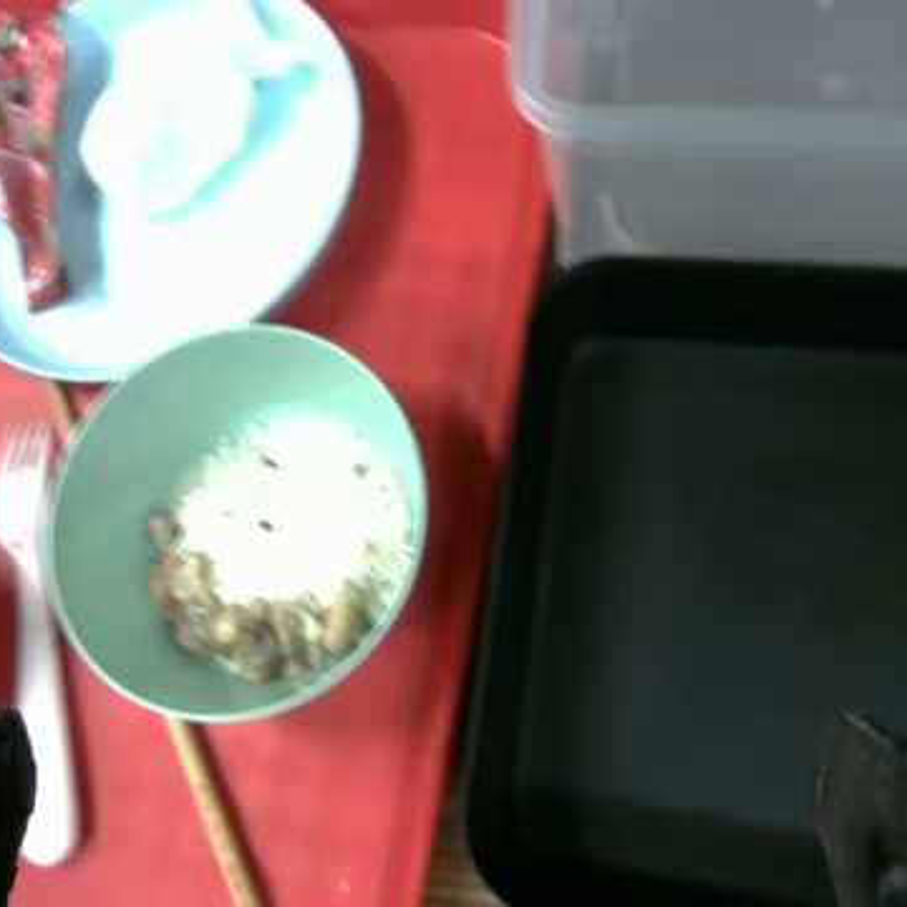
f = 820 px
The plate at [175, 278] would fall on which page of a book spread, right or left, if the image is printed as-is? Answer: left
Which side, right or left, should the arm veer to deliberately nudge the plate at [175, 278]? Answer: left
